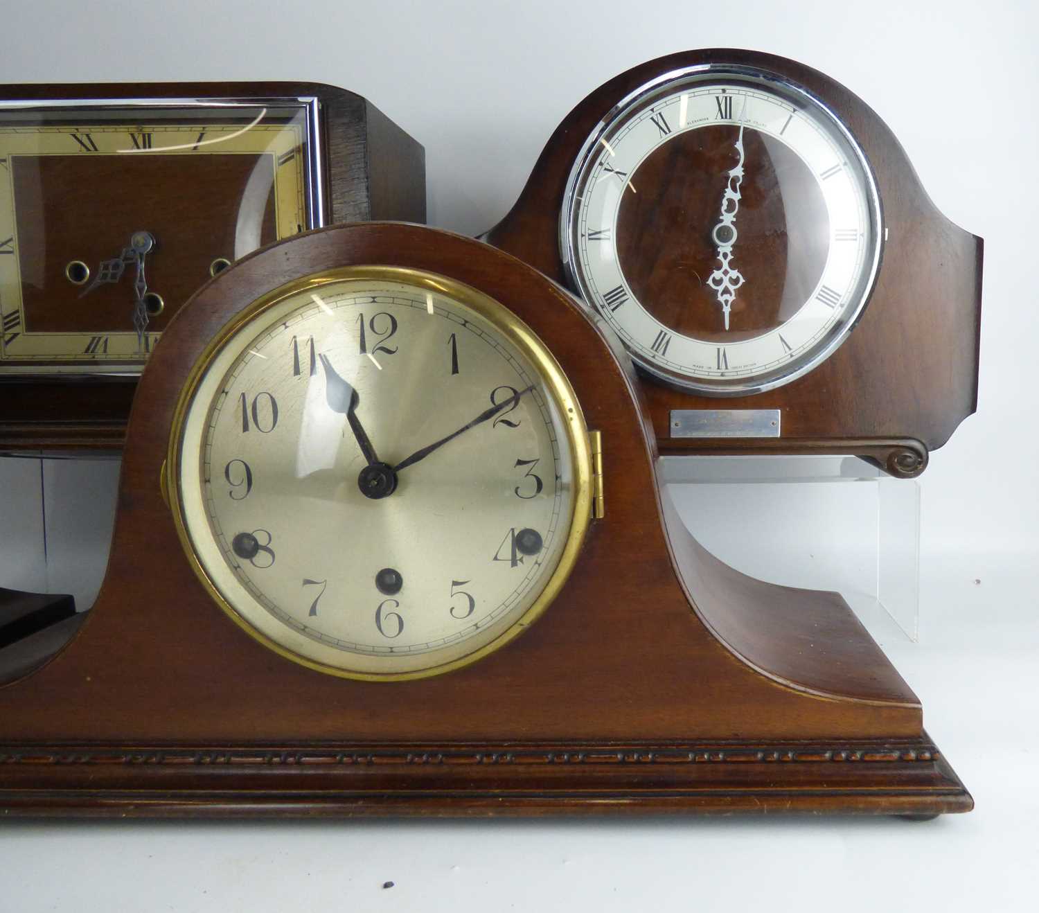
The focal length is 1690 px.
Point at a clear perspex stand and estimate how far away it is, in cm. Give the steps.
Location: (808, 524)
Endpoints: (663, 472), (918, 566)
Size in the image = √((918 - 663)² + (566 - 472)²) = 272 px
Real size ≈ 14.4 cm
Distance from the camera = focal length × real size / size in the image = 1690 × 14.4 / 272 = 89.5 cm
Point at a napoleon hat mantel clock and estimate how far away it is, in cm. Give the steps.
Location: (758, 261)
Endpoints: (567, 116), (962, 419)
Size in the image = √((962 - 567)² + (419 - 116)²) = 498 px
Real size ≈ 22.0 cm
Distance from the camera = focal length × real size / size in the image = 1690 × 22.0 / 498 = 74.7 cm
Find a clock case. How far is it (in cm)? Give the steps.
Location: (889, 336)
Endpoints: (560, 124), (976, 406)
Size in the image = √((976 - 560)² + (406 - 124)²) = 503 px
Real size ≈ 22.4 cm
Distance from the camera = focal length × real size / size in the image = 1690 × 22.4 / 503 = 75.3 cm
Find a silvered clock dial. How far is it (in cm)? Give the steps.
Location: (379, 472)
Endpoints: (183, 395), (575, 553)
Size in the image = √((575 - 183)² + (553 - 395)²) = 423 px
Real size ≈ 15.1 cm
Distance from the camera = focal length × real size / size in the image = 1690 × 15.1 / 423 = 60.3 cm
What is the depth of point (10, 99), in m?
0.73
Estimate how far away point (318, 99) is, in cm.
72.1
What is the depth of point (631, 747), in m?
0.61
